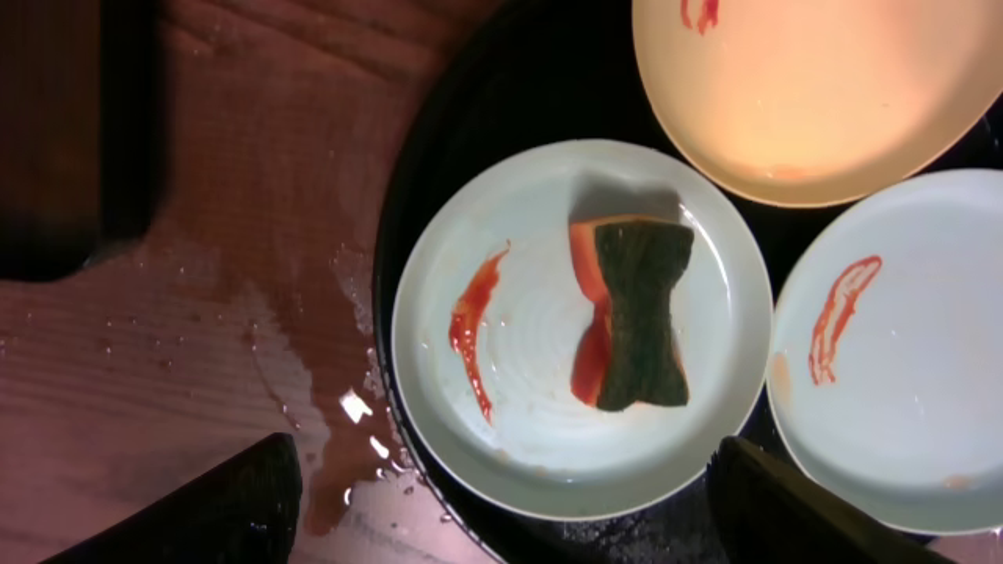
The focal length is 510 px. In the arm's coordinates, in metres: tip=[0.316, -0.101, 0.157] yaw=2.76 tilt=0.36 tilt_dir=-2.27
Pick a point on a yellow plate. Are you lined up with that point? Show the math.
Yellow plate: pixel (817, 94)
Going straight down, the gripper lands at: (466, 312)
Gap right in the image ≈ 0.168 m
Gap up in the image ≈ 0.107 m
Image right, in the arm's axes = (cos(yaw), sin(yaw)) = (cos(2.76), sin(2.76)) = (-0.928, 0.372)
Image up, in the arm's axes = (-sin(yaw), cos(yaw)) = (-0.372, -0.928)
Move = gap right · image right + gap up · image up = 0.168 · (-0.928, 0.372) + 0.107 · (-0.372, -0.928) = (-0.196, -0.037) m
Goal = tip + move = (0.316, -0.101) + (-0.196, -0.037) = (0.120, -0.138) m
Length of the move = √((-0.196)² + (-0.037)²) = 0.199 m
Lined up (within 0.02 m)? 0.199 ≥ 0.02, so no
